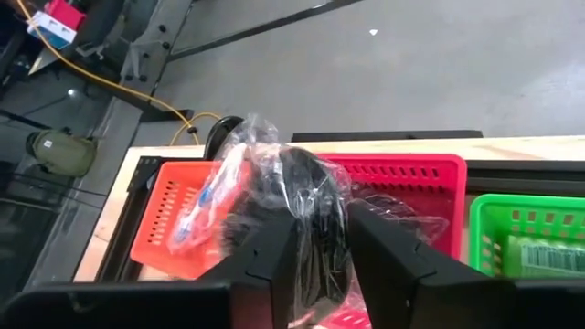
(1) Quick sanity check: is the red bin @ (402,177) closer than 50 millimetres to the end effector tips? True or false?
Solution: False.
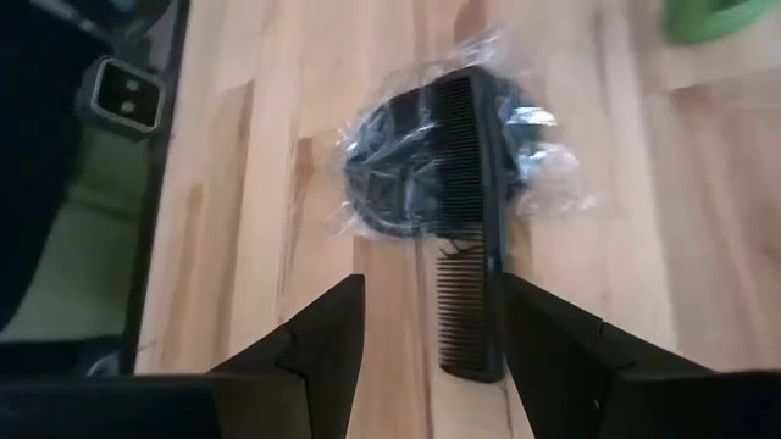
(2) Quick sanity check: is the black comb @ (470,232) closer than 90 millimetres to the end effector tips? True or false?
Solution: True.
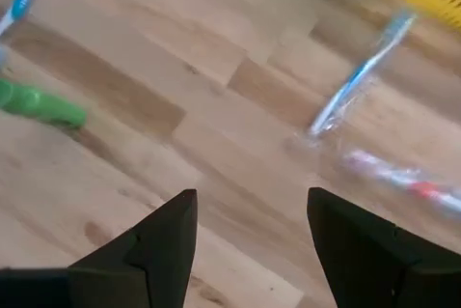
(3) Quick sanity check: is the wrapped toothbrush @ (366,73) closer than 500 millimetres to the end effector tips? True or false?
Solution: True.
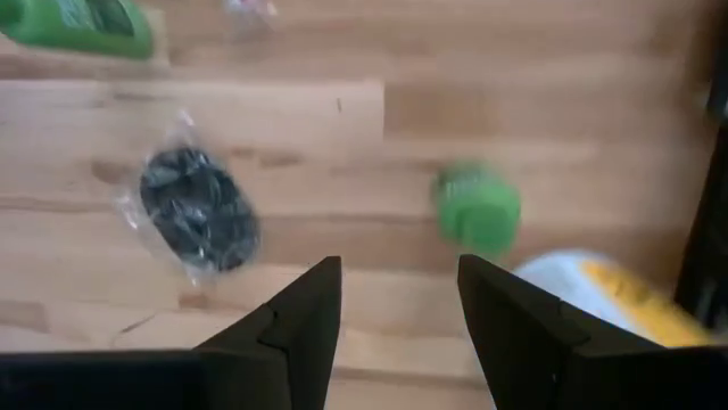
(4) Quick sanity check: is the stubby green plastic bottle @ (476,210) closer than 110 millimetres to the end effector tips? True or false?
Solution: True.
